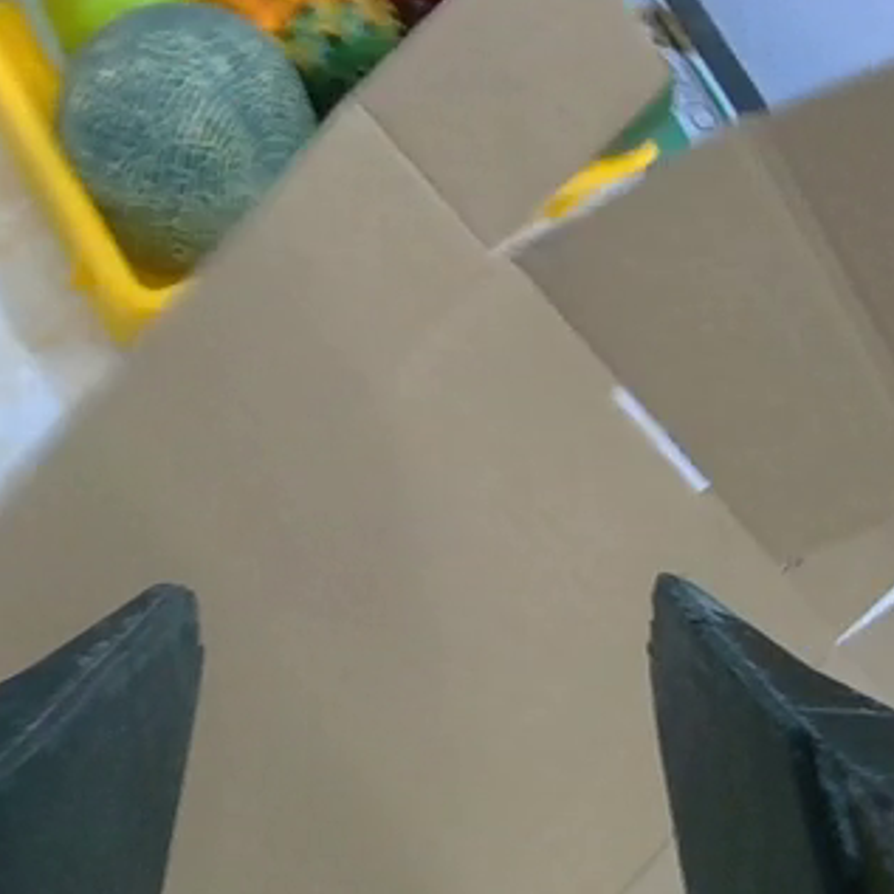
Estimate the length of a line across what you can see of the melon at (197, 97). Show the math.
True size ≈ 10.3 cm
Edge pixels: (97, 198), (260, 35)
Apparent size = sqrt((260 - 97)^2 + (198 - 35)^2) = 231 px
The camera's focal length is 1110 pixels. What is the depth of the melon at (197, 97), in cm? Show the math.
Distance = focal length * true size / apparent size = 1110 * 10.3 / 231 = 49.5 cm
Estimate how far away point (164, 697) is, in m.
0.131
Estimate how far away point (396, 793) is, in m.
0.330
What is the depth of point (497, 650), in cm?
32.5
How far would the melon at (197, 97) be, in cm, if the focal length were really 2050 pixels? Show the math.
Distance = focal length * true size / apparent size = 2050 * 10.3 / 231 = 91.4 cm
